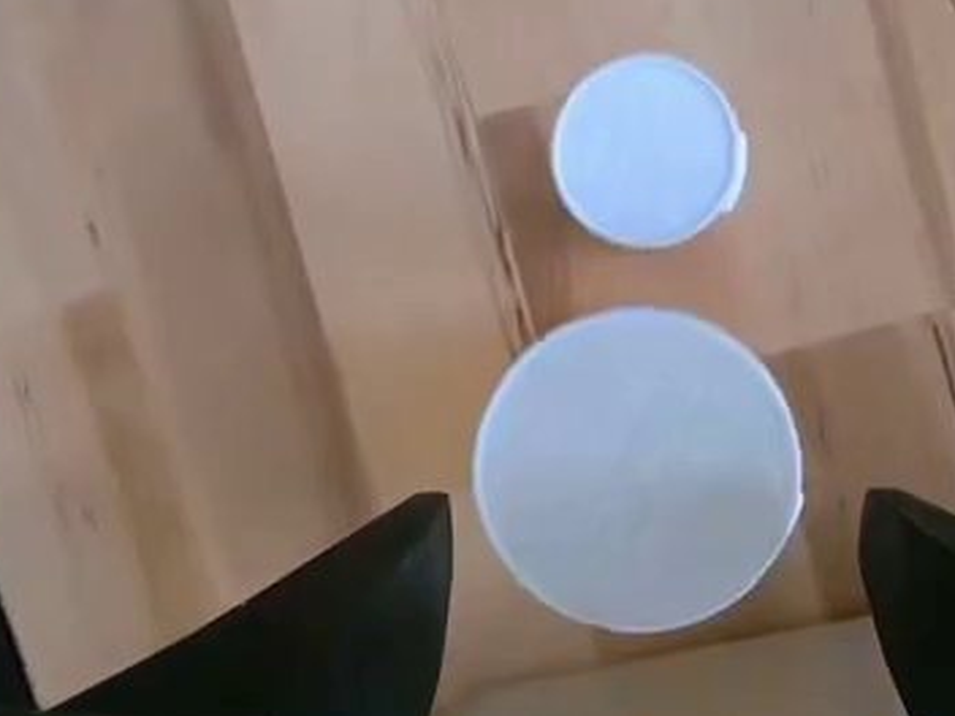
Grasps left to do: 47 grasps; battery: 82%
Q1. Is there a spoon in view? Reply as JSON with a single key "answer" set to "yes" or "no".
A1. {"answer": "no"}

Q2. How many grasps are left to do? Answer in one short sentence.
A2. There are 47 grasps left to do.

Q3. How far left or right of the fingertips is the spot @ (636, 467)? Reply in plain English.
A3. The left-right offset of the spot @ (636, 467) with respect to the end effector is 4 millimeters left.

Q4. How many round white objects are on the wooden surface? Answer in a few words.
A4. Two round white objects.

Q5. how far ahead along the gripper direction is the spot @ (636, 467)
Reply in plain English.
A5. For the fingertips to be even with the spot @ (636, 467), the arm must advance 12 millimeters.

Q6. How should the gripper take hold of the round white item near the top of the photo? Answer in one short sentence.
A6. Close the fingers gently on opposite sides of its rim.

